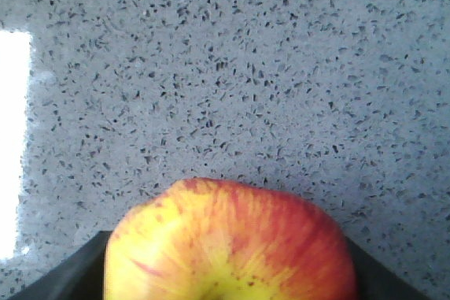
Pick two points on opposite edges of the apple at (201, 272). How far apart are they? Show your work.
Real span ≈ 5.9 cm
Edges: (105, 272), (354, 272)
Apparent span = 354 - 105 = 249 px
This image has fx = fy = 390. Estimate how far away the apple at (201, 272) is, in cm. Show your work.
Depth = focal length * real span / apparent span = 390 * 5.9 / 249 = 9.2 cm
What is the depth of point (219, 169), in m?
0.153
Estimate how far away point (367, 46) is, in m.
0.156
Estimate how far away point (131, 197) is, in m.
0.151
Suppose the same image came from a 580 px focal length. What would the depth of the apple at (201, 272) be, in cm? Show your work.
Depth = focal length * real span / apparent span = 580 * 5.9 / 249 = 13.7 cm
